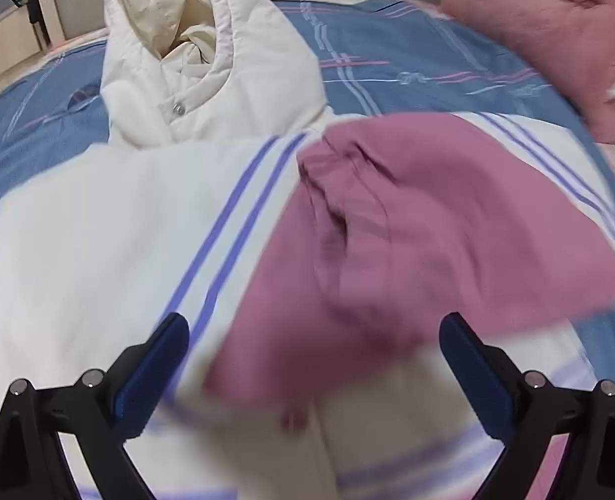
How far does the surface at (x=144, y=166) lie from the point of view of this shot?
Answer:
20.1 cm
what is distance of the surface at (x=339, y=329) to the camera
Answer:
16.2 cm
80 cm: is the surface at (x=557, y=89) farther than that from the camera?
Answer:
Nope
How far is the surface at (x=557, y=89) away from the surface at (x=339, y=329)?
Answer:
65.8 cm
Along the viewing direction, how far away is the surface at (x=421, y=422)?
Answer:
15.1 cm
Which is further off, the surface at (x=413, y=455) or the surface at (x=343, y=49)?
Answer:
The surface at (x=343, y=49)
What distance is there between the surface at (x=144, y=166) and the surface at (x=72, y=229)?
Answer:
7.3 cm
